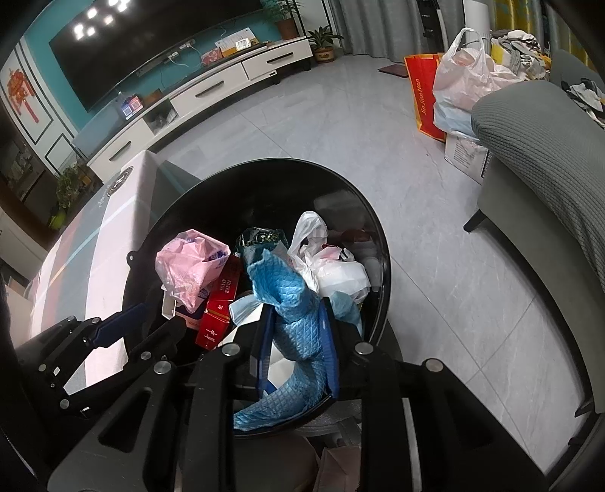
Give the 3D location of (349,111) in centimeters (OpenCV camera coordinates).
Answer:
(26.1, -70.0, 104.4)

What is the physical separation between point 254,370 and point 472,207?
772 mm

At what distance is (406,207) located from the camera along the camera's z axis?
0.652m

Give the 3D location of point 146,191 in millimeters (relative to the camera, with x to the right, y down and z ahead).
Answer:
(-250, -89, 314)

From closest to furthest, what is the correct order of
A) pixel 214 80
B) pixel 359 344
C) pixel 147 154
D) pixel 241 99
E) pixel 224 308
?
pixel 359 344, pixel 224 308, pixel 147 154, pixel 214 80, pixel 241 99

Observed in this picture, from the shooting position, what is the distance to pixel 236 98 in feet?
5.074

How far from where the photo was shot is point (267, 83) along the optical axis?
1.558m

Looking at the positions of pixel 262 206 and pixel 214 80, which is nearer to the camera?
pixel 262 206

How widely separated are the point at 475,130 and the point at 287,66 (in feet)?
6.118

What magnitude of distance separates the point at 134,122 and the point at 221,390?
1.925m

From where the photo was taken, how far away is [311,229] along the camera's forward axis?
0.233 metres

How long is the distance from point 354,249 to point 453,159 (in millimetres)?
732

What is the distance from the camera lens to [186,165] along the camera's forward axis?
119.7 centimetres

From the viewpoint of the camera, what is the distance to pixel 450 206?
0.604 metres

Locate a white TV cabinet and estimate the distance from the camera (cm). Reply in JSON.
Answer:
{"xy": [212, 91], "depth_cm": 138.3}

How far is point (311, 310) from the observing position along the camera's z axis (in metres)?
0.114

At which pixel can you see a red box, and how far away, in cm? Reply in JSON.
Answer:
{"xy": [221, 306], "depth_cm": 18.8}

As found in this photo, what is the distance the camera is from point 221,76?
4.359 feet

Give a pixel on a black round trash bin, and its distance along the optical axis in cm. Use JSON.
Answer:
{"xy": [363, 212], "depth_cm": 15.4}

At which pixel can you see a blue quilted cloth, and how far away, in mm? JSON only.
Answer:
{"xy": [291, 302], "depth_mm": 106}

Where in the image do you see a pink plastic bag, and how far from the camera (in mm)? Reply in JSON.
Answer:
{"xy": [188, 269], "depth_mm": 178}

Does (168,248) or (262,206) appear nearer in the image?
(168,248)
